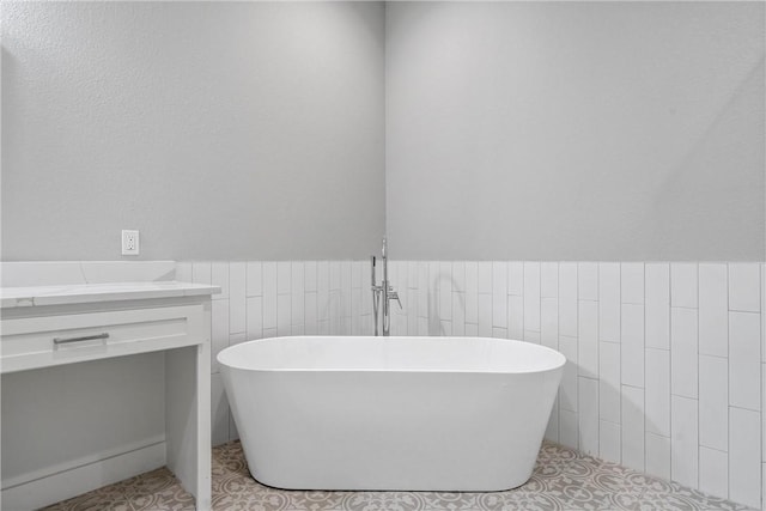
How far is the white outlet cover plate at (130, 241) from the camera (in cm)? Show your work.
Edges: (130, 229), (130, 255)
Real size ≈ 11.0 cm
Size in the image = 255 - 229 = 26 px
Focal length ≈ 430 px
Depth = focal length × real size / size in the image = 430 × 11.0 / 26 = 181.9 cm
